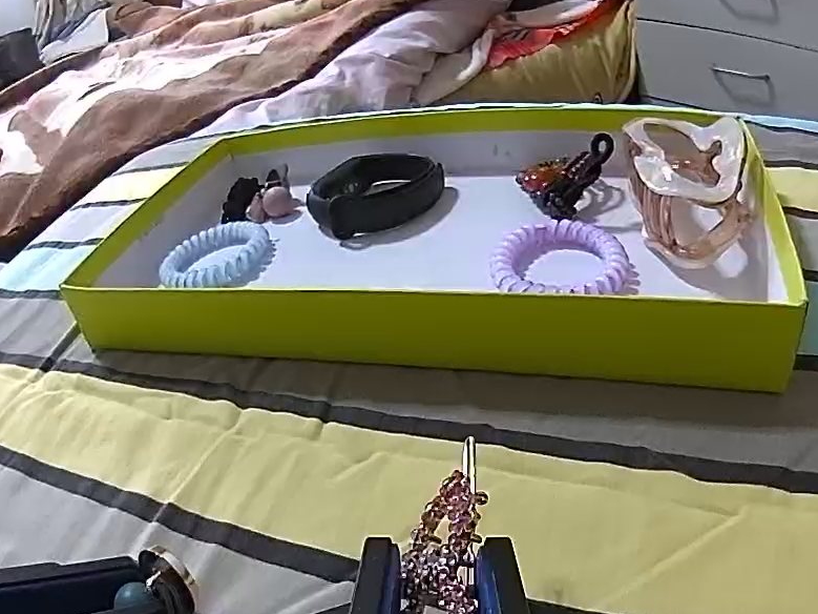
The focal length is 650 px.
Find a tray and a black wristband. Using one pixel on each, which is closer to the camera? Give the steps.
Tray: pixel (410, 295), depth ≈ 18.7 cm
Black wristband: pixel (392, 201), depth ≈ 26.8 cm
Compare the depths: 18.7 < 26.8
Closer to the camera: tray
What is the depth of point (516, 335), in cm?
18.9
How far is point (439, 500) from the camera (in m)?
0.131
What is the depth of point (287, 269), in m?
0.268
